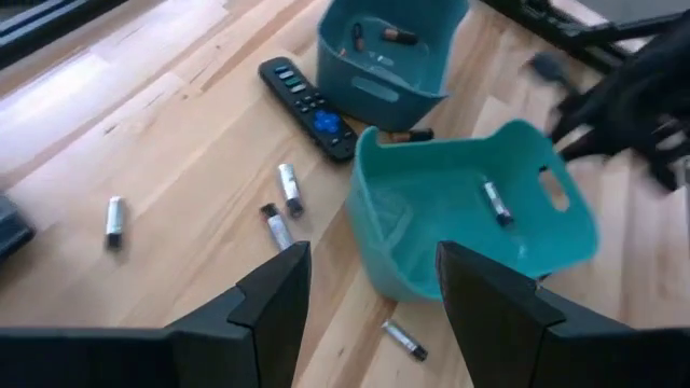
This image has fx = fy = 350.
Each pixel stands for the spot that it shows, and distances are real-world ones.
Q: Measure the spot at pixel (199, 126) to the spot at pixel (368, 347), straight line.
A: ~256 mm
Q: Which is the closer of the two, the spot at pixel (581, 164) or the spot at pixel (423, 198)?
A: the spot at pixel (423, 198)
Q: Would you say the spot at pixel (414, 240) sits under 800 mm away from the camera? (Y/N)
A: Y
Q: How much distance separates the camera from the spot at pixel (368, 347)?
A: ~288 mm
